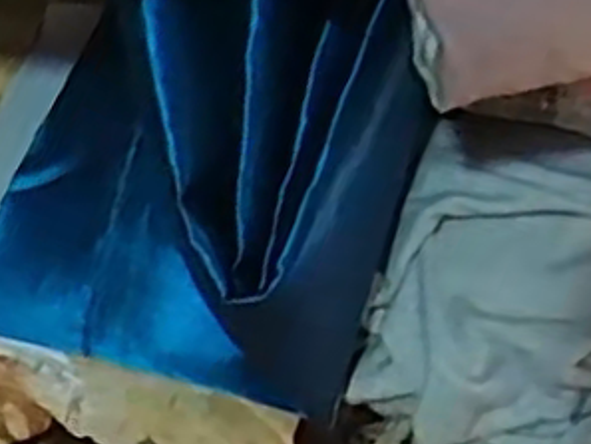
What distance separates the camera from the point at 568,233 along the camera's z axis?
516 mm

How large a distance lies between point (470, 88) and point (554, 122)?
118 millimetres

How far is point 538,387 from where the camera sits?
50.5cm

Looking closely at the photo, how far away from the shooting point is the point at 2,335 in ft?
1.746

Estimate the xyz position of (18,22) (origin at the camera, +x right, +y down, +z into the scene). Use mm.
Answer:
(-149, -107, 652)

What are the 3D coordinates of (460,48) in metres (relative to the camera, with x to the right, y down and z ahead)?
(0.053, -0.055, 0.392)

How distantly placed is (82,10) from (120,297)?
0.541ft

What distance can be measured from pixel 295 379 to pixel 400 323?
0.055 metres

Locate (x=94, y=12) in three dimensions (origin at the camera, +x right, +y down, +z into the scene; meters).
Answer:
(-0.101, -0.105, 0.609)

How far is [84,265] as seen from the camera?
54.1 centimetres

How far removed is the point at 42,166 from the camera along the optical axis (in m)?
0.572

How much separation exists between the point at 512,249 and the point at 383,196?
0.061 metres

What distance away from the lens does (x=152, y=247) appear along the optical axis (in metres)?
0.539

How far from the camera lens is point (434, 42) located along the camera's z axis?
1.288 ft

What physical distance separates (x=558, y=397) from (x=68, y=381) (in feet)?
0.717

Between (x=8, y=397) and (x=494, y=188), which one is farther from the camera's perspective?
(x=8, y=397)

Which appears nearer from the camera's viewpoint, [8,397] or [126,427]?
[126,427]

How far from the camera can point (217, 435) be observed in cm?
53.4

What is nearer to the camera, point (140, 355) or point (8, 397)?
point (140, 355)

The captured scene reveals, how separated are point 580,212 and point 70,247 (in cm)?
22.5

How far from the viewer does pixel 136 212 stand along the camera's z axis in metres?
0.546
